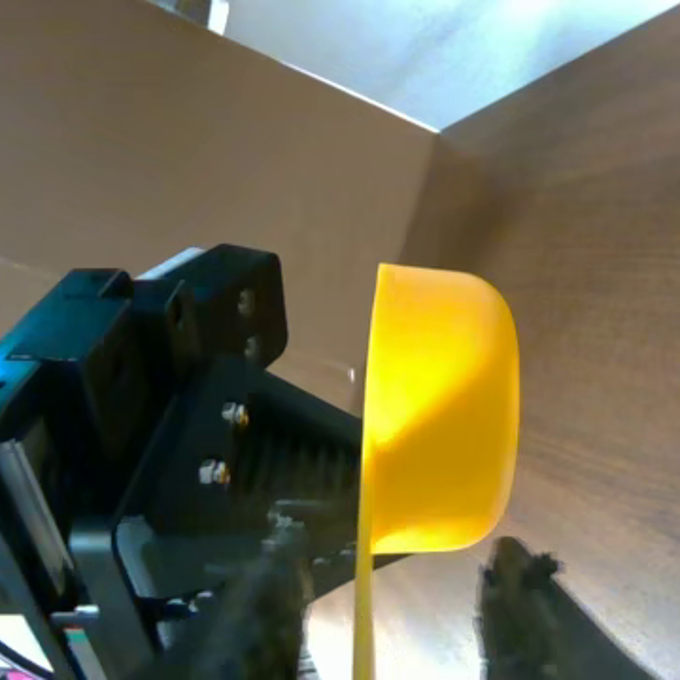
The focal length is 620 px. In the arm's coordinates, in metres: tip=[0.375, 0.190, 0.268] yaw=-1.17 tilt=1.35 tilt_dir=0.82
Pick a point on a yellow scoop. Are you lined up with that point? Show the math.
Yellow scoop: pixel (441, 388)
Going straight down, the gripper lands: right of the image
Gap right in the image ≈ 0.001 m
Gap up in the image ≈ 0.035 m
Image right, in the arm's axes = (cos(yaw), sin(yaw)) = (cos(-1.17), sin(-1.17)) = (0.390, -0.921)
Image up, in the arm's axes = (-sin(yaw), cos(yaw)) = (0.921, 0.390)
Move = gap right × image right + gap up × image up = 0.001 × (0.390, -0.921) + 0.035 × (0.921, 0.390) = (0.033, 0.013) m
New position = tip + move = (0.375, 0.190) + (0.033, 0.013) = (0.408, 0.203) m
Distance to move = √(0.033² + 0.013²) = 0.035 m
Lined up (within 0.02 m)? 0.035 ≥ 0.02, so no
